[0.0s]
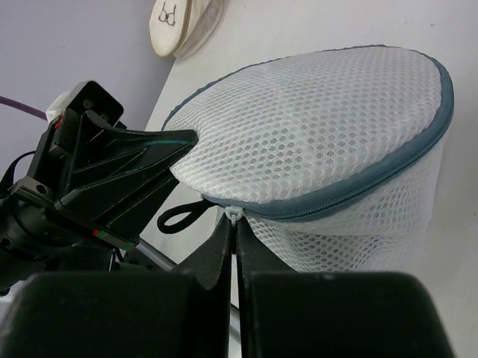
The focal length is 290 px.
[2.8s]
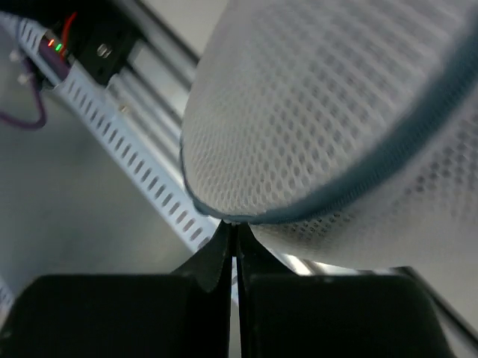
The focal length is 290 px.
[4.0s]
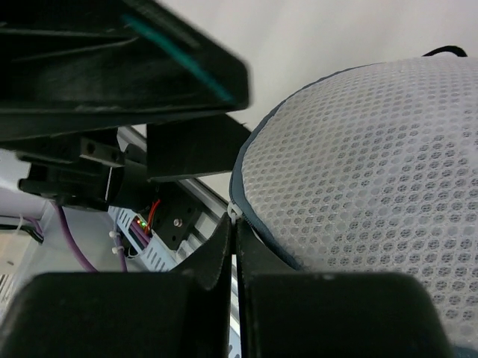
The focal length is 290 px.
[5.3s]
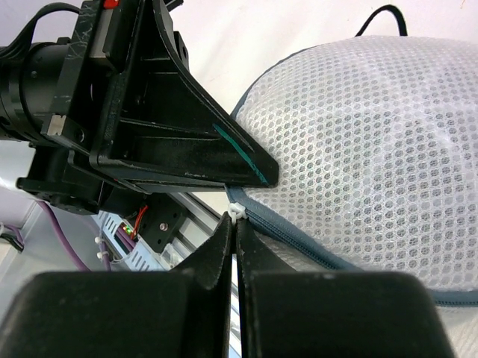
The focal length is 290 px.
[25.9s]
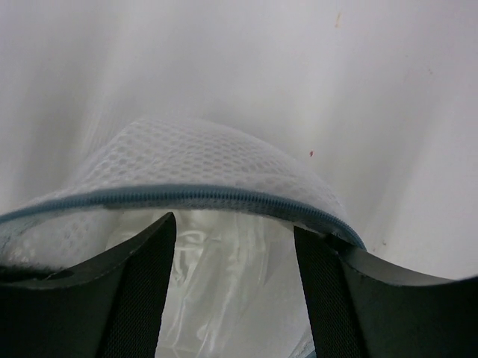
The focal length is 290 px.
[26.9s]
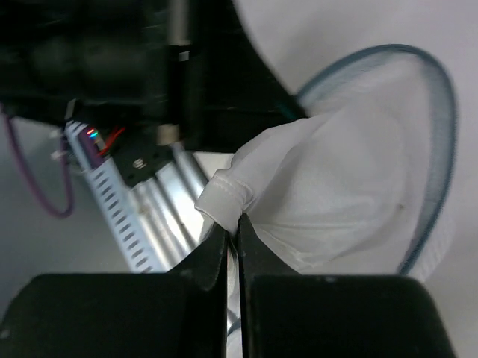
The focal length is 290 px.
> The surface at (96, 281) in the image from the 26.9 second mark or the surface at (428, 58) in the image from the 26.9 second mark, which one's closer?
the surface at (96, 281) in the image from the 26.9 second mark
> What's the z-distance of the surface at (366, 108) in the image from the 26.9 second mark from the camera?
24.9 centimetres
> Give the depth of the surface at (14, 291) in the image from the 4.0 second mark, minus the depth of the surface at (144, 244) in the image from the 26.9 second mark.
29.1 centimetres
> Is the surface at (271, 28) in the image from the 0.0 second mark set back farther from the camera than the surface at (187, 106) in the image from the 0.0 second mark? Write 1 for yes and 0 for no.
1
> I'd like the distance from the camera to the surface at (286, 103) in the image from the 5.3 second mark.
14.4 centimetres
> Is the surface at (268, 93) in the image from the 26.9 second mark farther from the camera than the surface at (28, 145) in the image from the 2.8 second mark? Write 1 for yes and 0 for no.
0
